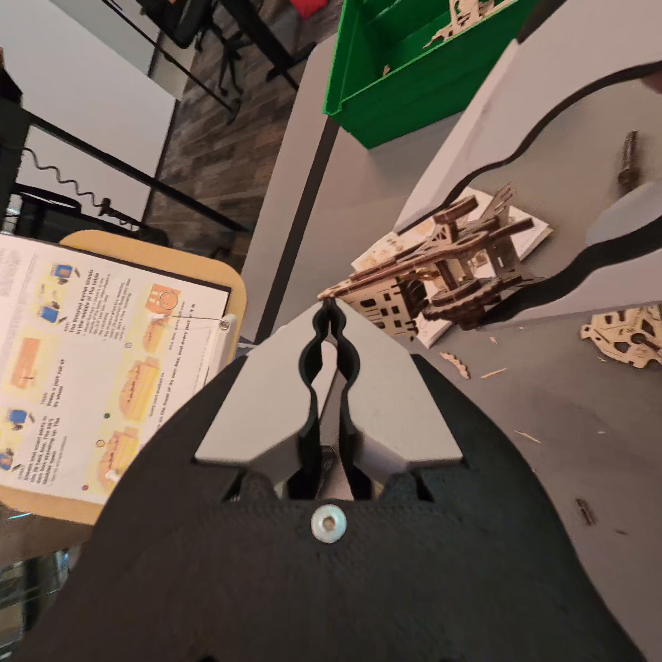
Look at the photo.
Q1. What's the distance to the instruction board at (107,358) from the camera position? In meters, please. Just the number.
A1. 0.331

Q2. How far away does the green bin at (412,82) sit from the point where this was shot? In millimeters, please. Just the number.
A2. 339

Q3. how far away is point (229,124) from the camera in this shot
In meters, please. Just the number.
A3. 2.605

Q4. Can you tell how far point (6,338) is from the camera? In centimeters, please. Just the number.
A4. 32.8

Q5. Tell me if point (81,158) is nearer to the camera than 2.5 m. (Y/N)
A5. N

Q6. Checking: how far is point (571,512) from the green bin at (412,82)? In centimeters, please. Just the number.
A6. 48.2

